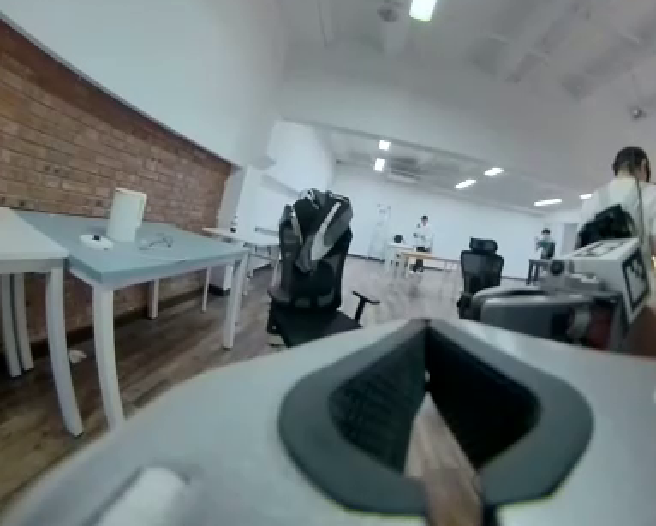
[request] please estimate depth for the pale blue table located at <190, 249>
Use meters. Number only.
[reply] 1.456
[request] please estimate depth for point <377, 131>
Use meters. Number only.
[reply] 2.604
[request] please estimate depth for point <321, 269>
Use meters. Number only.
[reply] 1.776
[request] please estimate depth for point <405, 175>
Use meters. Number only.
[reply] 4.503
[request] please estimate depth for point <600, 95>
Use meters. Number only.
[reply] 1.684
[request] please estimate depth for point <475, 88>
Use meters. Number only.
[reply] 2.308
